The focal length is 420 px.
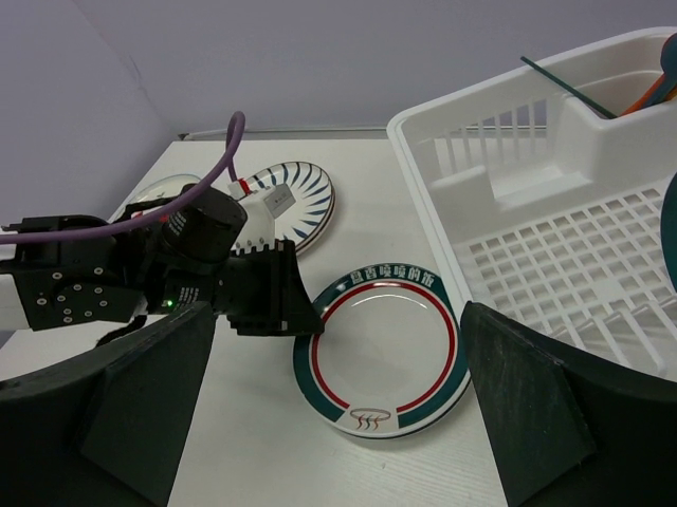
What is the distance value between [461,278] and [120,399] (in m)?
0.28

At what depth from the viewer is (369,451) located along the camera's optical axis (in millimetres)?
400

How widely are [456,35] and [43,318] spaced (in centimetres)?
56.0

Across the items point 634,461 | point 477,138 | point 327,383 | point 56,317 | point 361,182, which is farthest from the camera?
point 361,182

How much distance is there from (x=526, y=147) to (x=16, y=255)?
52.3 cm

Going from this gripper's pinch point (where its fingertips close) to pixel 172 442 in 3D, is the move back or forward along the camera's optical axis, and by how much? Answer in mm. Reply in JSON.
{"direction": "back", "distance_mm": 36}

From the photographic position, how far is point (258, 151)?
80.0 cm

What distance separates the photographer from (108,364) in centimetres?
8.6

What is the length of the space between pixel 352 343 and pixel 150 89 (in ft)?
2.46

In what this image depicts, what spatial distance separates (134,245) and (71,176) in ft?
2.05

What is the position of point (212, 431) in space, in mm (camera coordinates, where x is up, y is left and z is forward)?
(-204, 139, 469)

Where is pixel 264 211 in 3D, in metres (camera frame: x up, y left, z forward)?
(0.039, 0.068, 0.410)

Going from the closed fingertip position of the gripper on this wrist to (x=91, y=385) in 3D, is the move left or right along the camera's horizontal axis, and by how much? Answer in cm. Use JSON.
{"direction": "left", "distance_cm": 4.6}

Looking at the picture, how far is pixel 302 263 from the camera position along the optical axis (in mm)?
582

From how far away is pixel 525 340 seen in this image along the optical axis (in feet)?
0.33

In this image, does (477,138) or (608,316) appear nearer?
(608,316)

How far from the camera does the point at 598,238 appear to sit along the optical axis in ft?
1.47

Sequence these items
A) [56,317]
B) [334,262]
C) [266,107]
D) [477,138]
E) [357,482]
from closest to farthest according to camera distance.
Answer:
[56,317]
[357,482]
[477,138]
[334,262]
[266,107]

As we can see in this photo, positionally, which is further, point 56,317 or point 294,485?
point 294,485

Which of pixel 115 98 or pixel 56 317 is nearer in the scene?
pixel 56 317

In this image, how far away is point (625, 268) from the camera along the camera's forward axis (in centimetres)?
41.7

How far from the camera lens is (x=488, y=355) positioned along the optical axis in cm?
12.1

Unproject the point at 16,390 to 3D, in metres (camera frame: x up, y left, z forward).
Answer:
(-0.023, 0.054, 0.070)

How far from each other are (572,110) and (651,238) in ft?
0.52

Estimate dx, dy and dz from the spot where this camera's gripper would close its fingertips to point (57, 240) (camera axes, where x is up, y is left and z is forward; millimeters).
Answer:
(29, 187, 129)

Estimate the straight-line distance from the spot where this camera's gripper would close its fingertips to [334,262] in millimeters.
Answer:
413

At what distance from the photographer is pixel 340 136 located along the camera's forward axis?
758 mm
